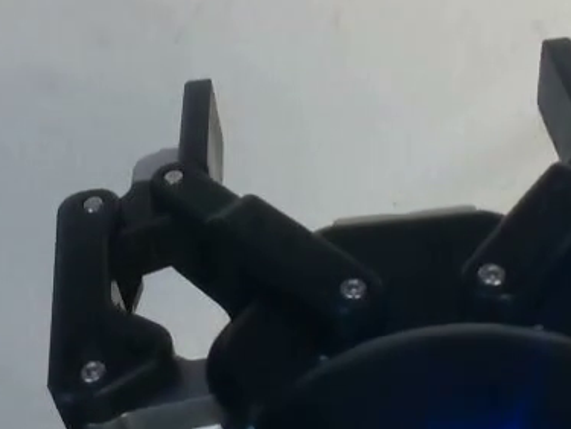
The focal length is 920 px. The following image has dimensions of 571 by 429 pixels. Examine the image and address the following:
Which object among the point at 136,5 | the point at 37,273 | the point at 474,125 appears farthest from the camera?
the point at 37,273

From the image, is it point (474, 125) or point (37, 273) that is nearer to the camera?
point (474, 125)

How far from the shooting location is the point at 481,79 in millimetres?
622

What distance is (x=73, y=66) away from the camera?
0.607m

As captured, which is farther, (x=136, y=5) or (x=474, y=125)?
(x=474, y=125)

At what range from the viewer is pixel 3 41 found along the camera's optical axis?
595 mm

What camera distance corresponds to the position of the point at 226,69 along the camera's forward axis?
612 millimetres

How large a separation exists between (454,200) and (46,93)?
0.302 metres

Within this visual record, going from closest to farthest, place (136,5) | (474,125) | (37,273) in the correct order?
(136,5) → (474,125) → (37,273)

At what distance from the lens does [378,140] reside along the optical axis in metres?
0.651

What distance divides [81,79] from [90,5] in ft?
0.182

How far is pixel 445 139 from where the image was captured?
65.1 centimetres

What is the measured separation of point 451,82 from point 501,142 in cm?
6.3

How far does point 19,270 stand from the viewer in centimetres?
71.9

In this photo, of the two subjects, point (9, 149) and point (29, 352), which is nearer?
point (9, 149)

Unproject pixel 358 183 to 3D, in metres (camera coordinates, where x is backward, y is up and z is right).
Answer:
(-0.674, 0.023, 0.053)

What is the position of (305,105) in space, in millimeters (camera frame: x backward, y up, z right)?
(-631, 74, 14)

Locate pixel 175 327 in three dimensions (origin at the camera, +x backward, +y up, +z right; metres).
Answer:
(-0.766, -0.094, -0.091)

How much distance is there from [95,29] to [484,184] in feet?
0.975

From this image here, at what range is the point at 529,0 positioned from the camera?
0.587 meters

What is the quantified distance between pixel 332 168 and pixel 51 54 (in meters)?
0.210

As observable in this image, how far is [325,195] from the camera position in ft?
2.233

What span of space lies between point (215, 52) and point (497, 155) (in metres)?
0.214
